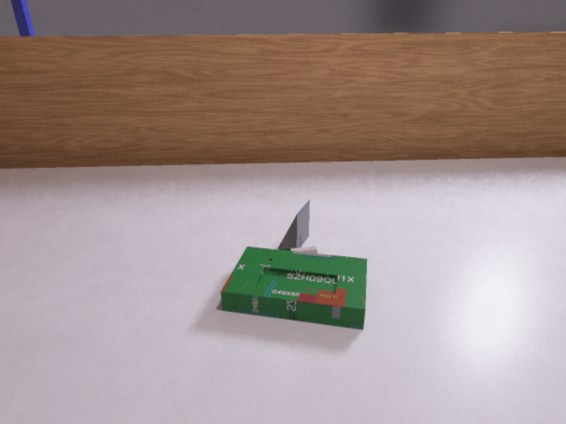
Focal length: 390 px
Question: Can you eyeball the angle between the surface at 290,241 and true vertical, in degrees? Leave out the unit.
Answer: 0

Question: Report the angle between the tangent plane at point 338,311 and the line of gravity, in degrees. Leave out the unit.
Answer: 1

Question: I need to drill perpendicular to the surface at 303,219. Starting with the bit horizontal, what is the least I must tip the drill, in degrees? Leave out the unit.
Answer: 0

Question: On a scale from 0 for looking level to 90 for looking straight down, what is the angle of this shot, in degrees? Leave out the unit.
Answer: 25

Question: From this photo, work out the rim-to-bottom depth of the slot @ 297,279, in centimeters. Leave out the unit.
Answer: 0.6

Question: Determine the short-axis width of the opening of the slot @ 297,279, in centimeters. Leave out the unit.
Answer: 4.0

